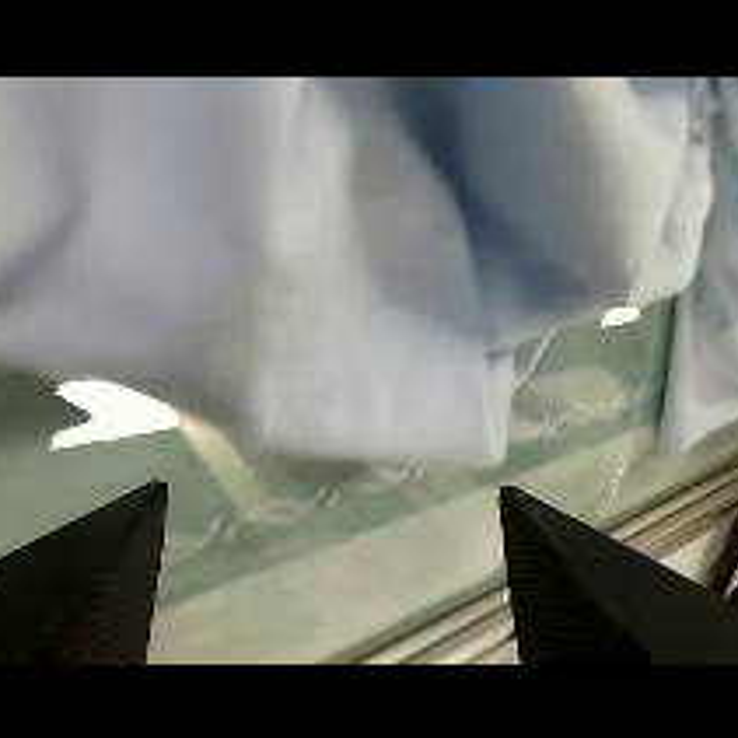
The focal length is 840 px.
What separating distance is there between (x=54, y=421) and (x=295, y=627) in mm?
121

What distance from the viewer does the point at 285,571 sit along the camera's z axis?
242 millimetres

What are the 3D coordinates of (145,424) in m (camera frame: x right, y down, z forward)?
(-0.049, 0.012, 0.184)

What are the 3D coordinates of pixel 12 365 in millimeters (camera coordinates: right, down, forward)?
(-67, -1, 156)

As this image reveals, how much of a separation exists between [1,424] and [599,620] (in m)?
0.12

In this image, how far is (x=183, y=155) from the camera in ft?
0.55

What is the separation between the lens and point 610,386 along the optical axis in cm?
32.5

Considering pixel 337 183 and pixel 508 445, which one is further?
pixel 508 445

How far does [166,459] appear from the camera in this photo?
192 millimetres

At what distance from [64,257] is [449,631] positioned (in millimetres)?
231

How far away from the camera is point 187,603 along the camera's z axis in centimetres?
21.9

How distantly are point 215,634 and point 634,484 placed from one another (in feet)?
0.75

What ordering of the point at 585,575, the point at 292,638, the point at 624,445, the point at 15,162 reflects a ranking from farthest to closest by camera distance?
the point at 624,445 → the point at 292,638 → the point at 15,162 → the point at 585,575

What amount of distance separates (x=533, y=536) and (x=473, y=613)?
24.5 cm

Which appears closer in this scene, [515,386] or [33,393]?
[33,393]

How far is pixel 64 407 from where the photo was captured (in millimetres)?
168

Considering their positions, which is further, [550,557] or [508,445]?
[508,445]

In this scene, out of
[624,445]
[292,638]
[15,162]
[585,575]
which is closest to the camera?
[585,575]

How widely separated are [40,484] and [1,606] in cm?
9.5

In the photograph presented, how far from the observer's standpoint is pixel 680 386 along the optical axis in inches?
13.02

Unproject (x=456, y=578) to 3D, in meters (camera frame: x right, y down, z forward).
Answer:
(0.033, 0.079, 0.314)

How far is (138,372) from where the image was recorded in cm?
17.5

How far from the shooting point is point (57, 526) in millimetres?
180
